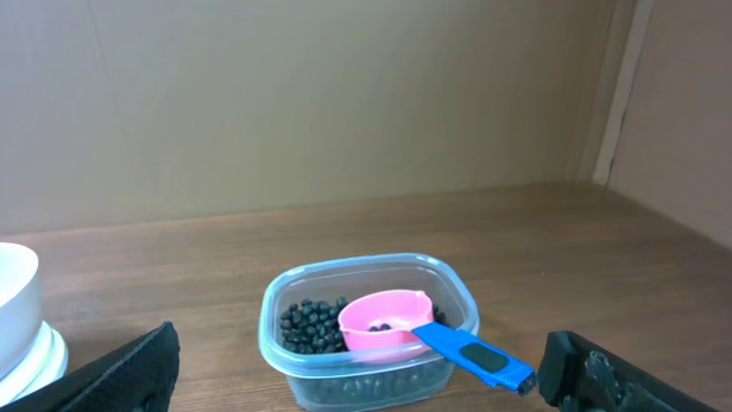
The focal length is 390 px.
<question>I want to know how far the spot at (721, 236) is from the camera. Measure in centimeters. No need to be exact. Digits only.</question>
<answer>50</answer>
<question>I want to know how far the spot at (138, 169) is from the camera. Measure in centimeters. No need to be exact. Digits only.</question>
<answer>57</answer>
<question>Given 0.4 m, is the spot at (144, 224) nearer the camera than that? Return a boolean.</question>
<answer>false</answer>
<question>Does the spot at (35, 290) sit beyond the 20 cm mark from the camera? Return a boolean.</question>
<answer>true</answer>
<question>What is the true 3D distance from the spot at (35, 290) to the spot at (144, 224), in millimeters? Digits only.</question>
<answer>309</answer>
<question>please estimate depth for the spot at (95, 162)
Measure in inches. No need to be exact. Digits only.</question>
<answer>22</answer>
